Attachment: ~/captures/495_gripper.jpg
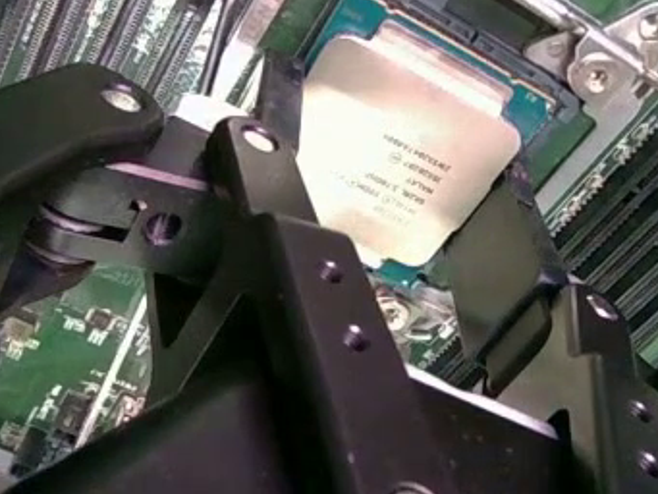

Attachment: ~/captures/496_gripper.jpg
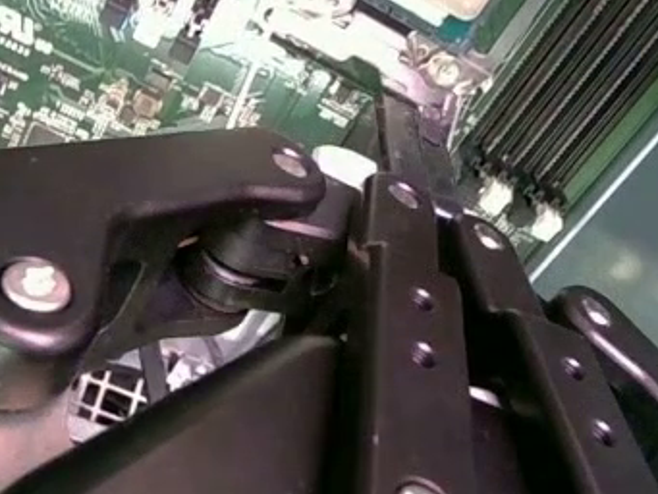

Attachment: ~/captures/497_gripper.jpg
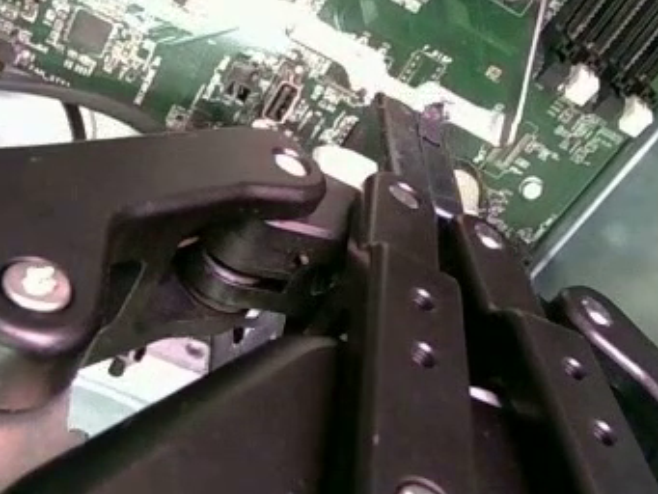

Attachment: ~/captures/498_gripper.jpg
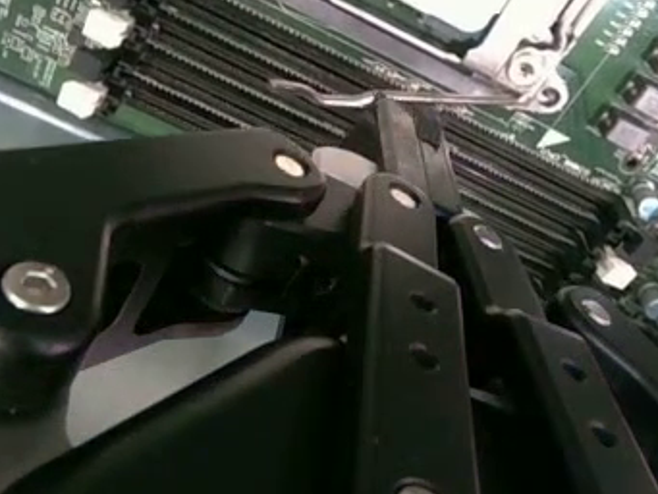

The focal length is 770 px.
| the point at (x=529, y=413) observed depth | 9.0 cm |
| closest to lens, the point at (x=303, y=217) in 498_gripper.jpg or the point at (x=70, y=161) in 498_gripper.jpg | the point at (x=70, y=161) in 498_gripper.jpg |
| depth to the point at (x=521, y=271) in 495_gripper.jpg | 13.2 cm |
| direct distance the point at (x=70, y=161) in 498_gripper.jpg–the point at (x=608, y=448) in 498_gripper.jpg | 7.0 cm |
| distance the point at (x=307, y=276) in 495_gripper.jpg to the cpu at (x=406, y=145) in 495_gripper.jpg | 6.9 cm |
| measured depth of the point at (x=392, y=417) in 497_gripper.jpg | 7.4 cm |
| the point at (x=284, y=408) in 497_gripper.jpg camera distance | 7.8 cm |
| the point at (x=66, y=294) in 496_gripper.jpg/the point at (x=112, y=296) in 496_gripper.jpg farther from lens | the point at (x=112, y=296) in 496_gripper.jpg |
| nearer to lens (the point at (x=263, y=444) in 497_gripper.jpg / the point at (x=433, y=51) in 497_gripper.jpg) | the point at (x=263, y=444) in 497_gripper.jpg |
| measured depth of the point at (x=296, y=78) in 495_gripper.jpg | 13.6 cm |
